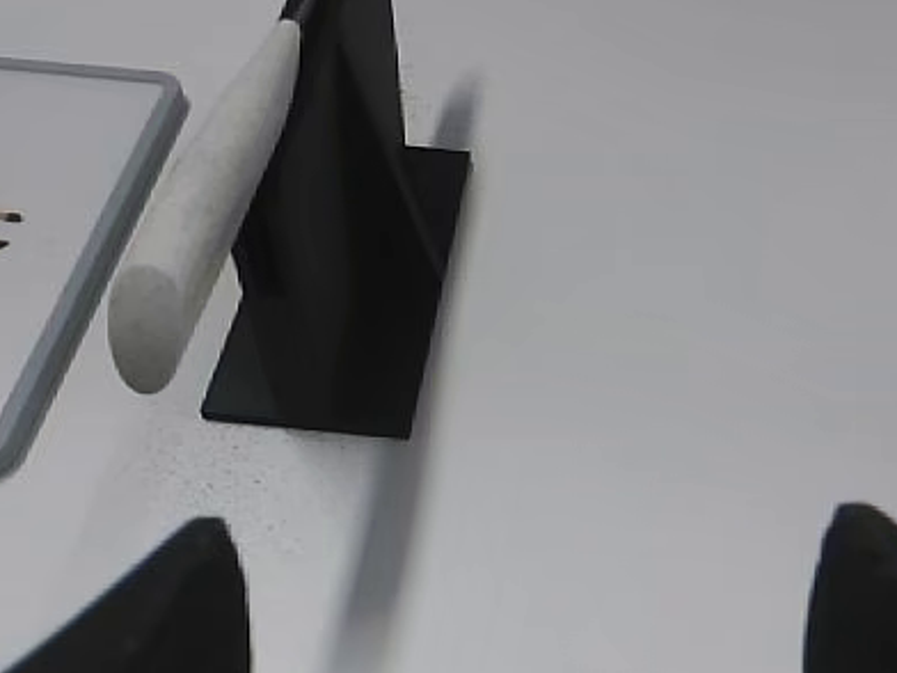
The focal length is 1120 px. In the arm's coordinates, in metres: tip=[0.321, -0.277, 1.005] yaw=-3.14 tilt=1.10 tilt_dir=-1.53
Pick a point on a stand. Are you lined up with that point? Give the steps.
Stand: pixel (348, 248)
Spot straight below the gripper: below the picture
Offset right in the picture ≈ -0.075 m
Offset up in the picture ≈ 0.235 m
Picture right, in the arm's axes = (cos(yaw), sin(yaw)) = (cos(-3.14), sin(-3.14)) = (-1.000, -0.002)
Picture up, in the arm's axes = (-sin(yaw), cos(yaw)) = (0.002, -1.000)
Move = offset right · picture right + offset up · picture up = -0.075 · (-1.000, -0.002) + 0.235 · (0.002, -1.000) = (0.075, -0.235) m
Goal = tip + move = (0.321, -0.277) + (0.075, -0.235) = (0.396, -0.512) m
Distance to move = √(0.075² + (-0.235)²) = 0.247 m
Lined up (within 0.02 m)? 0.247 ≥ 0.02, so no
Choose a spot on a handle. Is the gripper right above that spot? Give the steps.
Handle: pixel (211, 202)
Spot straight below the gripper: below the picture
Offset right in the picture ≈ -0.084 m
Offset up in the picture ≈ 0.156 m
Picture right, in the arm's axes = (cos(yaw), sin(yaw)) = (cos(-3.14), sin(-3.14)) = (-1.000, -0.002)
Picture up, in the arm's axes = (-sin(yaw), cos(yaw)) = (0.002, -1.000)
Move = offset right · picture right + offset up · picture up = -0.084 · (-1.000, -0.002) + 0.156 · (0.002, -1.000) = (0.084, -0.156) m
Goal = tip + move = (0.321, -0.277) + (0.084, -0.156) = (0.405, -0.433) m
Distance to move = √(0.084² + (-0.156)²) = 0.177 m
Lined up (within 0.02 m)? 0.177 ≥ 0.02, so no
